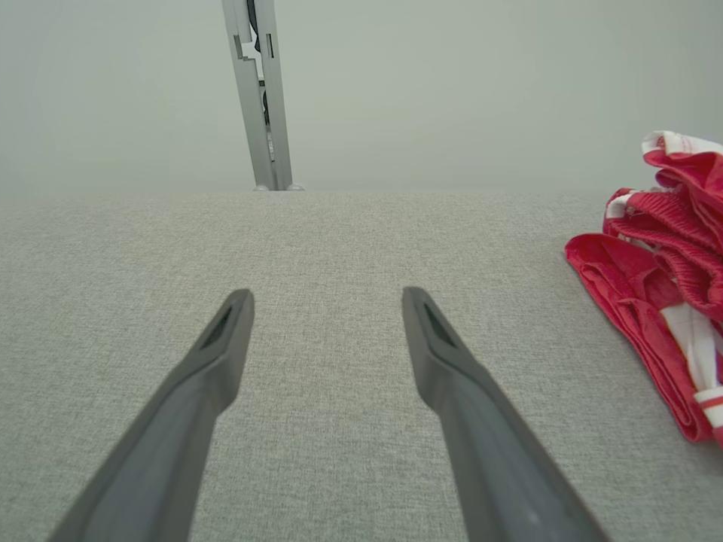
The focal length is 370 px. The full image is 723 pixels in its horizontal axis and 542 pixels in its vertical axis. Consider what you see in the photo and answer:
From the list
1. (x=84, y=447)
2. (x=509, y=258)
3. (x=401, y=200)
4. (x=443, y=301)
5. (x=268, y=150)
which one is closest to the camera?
(x=84, y=447)

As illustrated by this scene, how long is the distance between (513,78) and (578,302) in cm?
49.8

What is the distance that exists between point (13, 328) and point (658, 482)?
0.398 metres

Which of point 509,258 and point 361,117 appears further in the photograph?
point 361,117

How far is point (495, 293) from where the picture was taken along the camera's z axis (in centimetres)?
28.1

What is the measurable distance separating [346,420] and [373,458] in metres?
0.023

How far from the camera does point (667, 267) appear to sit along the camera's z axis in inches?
9.83

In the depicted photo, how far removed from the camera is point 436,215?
0.378 m

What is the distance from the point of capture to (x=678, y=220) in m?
0.236

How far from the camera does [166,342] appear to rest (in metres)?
0.230

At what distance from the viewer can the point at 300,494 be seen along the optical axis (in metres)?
0.170

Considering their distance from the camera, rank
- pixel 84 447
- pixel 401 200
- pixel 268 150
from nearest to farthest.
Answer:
pixel 84 447 < pixel 401 200 < pixel 268 150

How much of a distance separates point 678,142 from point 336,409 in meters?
0.270

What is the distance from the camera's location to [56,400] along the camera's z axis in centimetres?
19.6

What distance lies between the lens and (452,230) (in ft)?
1.149

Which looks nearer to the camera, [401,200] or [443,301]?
[443,301]

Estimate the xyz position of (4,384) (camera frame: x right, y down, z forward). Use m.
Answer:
(-0.224, 0.072, 0.202)

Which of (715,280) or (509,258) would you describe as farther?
(509,258)

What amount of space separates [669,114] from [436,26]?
1.384ft

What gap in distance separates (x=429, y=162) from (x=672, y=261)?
0.529 meters

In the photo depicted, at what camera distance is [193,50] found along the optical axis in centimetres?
59.6

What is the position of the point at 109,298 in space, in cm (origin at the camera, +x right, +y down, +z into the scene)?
(-19.3, 2.1, 26.3)

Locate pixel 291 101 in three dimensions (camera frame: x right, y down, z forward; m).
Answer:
(-0.124, -0.303, 0.650)
